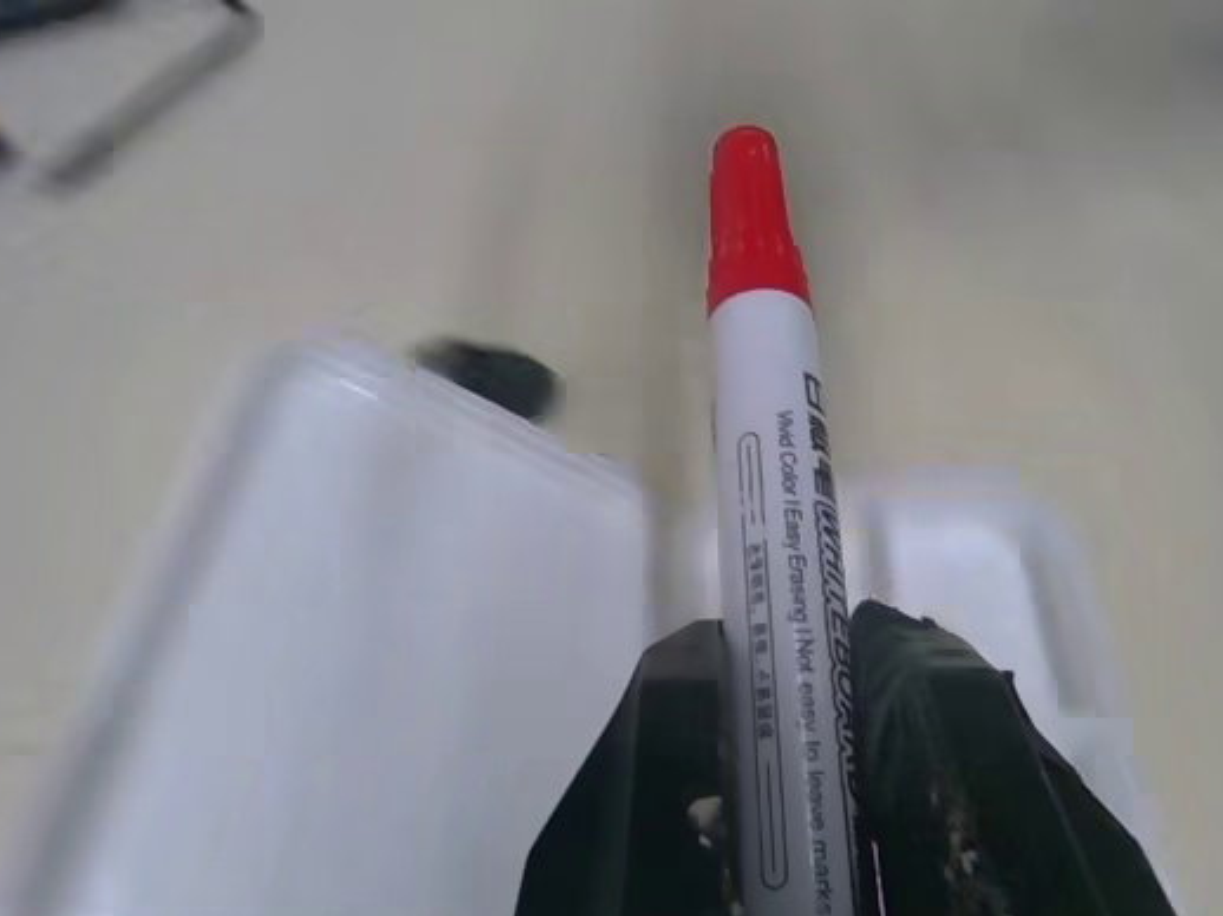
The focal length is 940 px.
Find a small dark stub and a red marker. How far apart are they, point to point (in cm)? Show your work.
Small dark stub: at (485, 369), depth: about 25.3 cm
Red marker: at (777, 612), depth: about 8.9 cm
Difference in the image plane: about 9.0 cm
Depth difference = 25.3 - 8.9 = 16.4 cm
Total distance = sqrt(difference in the image plane^2 + depth difference^2) = sqrt(9.0^2 + 16.4^2) = 18.7 cm
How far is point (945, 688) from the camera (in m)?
0.074
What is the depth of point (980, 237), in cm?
28.0
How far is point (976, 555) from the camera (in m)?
0.210
